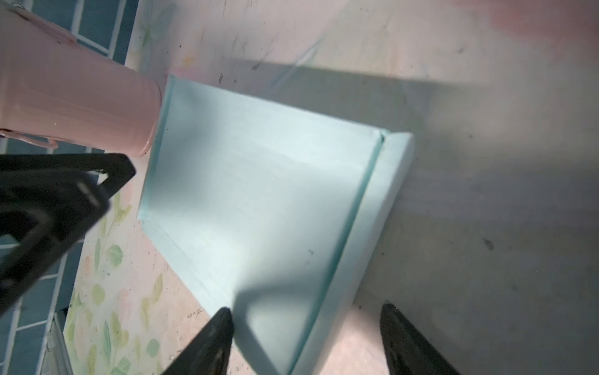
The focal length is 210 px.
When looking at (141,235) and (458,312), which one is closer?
(458,312)

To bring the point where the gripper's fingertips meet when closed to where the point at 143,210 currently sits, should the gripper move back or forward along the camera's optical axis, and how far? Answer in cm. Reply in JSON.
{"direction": "forward", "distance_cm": 5.4}

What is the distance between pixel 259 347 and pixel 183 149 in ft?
0.37

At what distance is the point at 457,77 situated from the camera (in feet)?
0.31

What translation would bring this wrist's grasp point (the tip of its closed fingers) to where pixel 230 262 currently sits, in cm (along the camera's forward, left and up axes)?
(0.6, 3.4, 2.1)

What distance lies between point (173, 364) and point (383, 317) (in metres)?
0.08

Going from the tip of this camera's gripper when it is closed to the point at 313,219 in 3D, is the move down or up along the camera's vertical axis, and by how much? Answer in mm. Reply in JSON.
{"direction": "up", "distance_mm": 42}

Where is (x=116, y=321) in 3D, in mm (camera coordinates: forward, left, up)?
(252, 226, -140)

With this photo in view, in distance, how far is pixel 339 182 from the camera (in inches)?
2.98

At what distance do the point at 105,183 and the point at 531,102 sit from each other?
0.23 m

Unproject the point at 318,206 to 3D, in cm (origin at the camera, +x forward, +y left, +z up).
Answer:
(7.9, -0.5, -0.4)

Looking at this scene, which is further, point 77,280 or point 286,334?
point 77,280

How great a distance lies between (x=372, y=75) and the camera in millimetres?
113

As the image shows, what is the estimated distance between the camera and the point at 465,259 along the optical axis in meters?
0.09

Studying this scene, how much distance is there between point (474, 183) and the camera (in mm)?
88

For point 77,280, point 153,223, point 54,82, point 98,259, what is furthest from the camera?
point 77,280

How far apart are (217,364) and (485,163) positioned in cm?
12.8

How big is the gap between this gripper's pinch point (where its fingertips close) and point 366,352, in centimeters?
3.9

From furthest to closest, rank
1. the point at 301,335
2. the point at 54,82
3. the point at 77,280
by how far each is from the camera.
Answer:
the point at 77,280 → the point at 54,82 → the point at 301,335

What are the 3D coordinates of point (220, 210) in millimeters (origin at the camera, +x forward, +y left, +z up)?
(109, 43, -7)

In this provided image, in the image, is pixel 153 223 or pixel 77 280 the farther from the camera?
pixel 77 280

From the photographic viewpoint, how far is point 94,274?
0.982 feet

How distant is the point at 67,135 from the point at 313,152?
261 mm

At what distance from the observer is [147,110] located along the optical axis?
228mm

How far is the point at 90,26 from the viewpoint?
1.032 ft

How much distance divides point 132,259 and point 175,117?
0.19 meters

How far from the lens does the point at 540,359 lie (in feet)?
0.24
